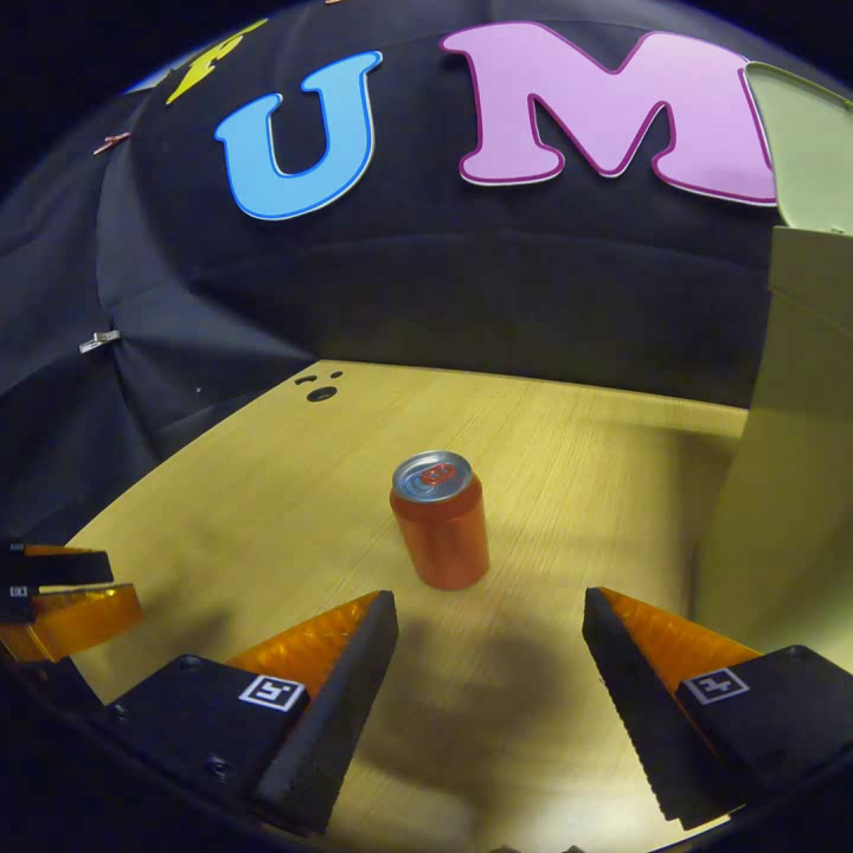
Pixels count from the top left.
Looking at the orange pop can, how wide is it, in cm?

5.8 cm

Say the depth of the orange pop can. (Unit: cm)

23.7 cm

